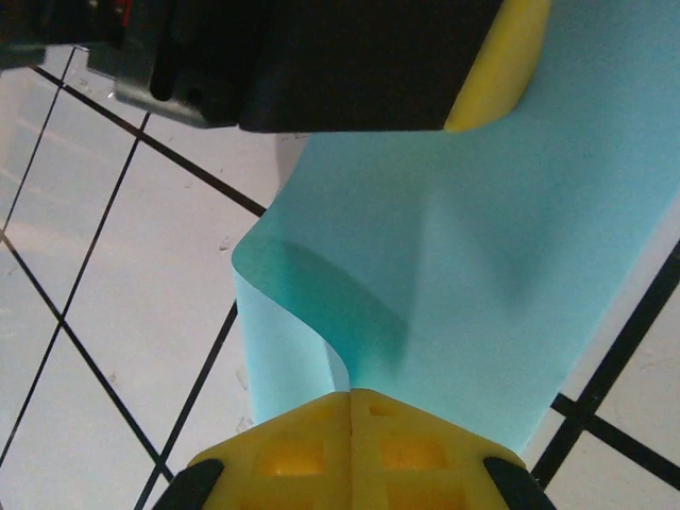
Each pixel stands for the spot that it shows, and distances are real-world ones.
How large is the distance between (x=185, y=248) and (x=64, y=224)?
0.335 feet

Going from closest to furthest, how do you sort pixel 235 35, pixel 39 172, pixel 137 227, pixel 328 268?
pixel 235 35
pixel 328 268
pixel 137 227
pixel 39 172

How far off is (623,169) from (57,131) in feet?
0.90

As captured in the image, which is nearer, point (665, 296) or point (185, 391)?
point (665, 296)

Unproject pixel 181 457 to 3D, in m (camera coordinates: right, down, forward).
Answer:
(-0.057, 0.071, 0.149)

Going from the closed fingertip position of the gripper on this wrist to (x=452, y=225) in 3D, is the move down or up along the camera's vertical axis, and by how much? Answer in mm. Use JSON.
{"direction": "up", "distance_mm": 43}

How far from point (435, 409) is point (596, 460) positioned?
0.04m

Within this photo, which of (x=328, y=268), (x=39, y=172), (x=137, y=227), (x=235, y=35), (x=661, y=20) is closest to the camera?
(x=235, y=35)

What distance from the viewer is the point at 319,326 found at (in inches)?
4.87

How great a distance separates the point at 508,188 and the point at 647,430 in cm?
5.8

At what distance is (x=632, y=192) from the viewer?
0.290ft

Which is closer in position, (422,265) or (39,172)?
(422,265)

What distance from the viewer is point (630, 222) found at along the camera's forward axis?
8.8 cm

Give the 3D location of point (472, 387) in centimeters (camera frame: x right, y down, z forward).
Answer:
(3.2, 3.0, 10.0)

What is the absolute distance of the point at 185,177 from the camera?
17.0cm

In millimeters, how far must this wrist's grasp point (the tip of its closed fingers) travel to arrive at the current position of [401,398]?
20

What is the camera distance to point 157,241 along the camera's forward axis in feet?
0.57

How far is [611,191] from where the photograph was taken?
0.297 ft

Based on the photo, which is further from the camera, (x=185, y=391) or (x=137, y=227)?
(x=137, y=227)

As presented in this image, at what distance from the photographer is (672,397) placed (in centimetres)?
8.1

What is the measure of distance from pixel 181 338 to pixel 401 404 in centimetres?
10.5

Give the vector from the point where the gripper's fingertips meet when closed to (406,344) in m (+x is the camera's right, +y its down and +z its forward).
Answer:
(0.015, -0.012, 0.016)

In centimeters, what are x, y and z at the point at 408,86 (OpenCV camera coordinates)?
(1.2, -2.9, 7.1)

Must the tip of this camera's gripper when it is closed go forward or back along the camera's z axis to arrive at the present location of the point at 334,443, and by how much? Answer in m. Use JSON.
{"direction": "back", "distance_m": 0.025}

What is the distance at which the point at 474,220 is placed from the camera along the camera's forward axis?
10.5 cm

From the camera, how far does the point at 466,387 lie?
0.329 ft

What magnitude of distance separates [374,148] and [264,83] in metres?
0.06
